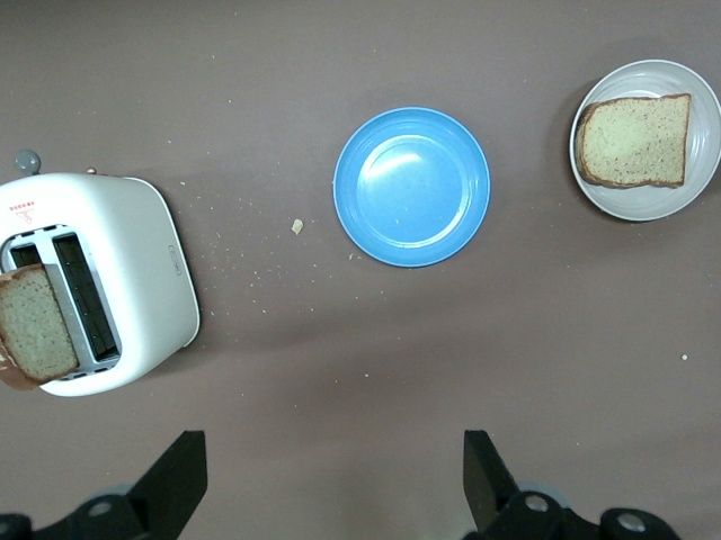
distance from camera to the spot at pixel column 615, row 260?
Answer: 60cm
is the camera less than 100cm away from the spot at pixel column 417, row 237
(yes/no)
Answer: Yes
Range to the spot at pixel column 150, row 132?
Answer: 55cm
What's the depth to the spot at pixel column 143, row 430?
Answer: 61cm
How far is it from the spot at pixel column 417, row 237 over to the spot at pixel column 615, row 260?
Answer: 28cm
How far off is the spot at pixel column 301, row 233 from whoever took this picture?
Answer: 58cm
